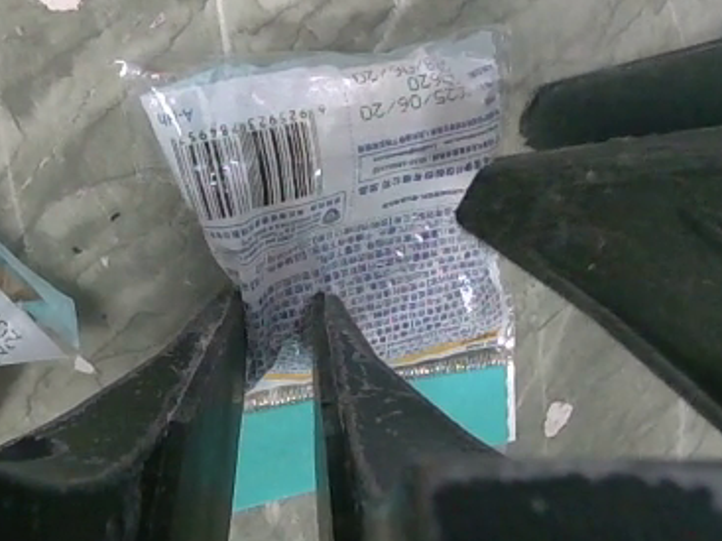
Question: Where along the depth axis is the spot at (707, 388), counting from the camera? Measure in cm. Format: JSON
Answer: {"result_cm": 12.2}

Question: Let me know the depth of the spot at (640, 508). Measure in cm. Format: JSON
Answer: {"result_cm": 3.4}

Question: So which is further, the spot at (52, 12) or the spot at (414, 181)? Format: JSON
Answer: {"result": "spot at (414, 181)"}

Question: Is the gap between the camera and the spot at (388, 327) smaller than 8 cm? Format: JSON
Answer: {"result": false}

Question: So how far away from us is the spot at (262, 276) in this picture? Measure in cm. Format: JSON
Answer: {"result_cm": 14.3}

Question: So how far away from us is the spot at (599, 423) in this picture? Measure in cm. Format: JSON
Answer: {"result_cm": 21.9}

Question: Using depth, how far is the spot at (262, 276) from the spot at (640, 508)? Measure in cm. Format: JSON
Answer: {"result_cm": 11.4}

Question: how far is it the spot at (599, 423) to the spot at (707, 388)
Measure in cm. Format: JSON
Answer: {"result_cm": 10.1}

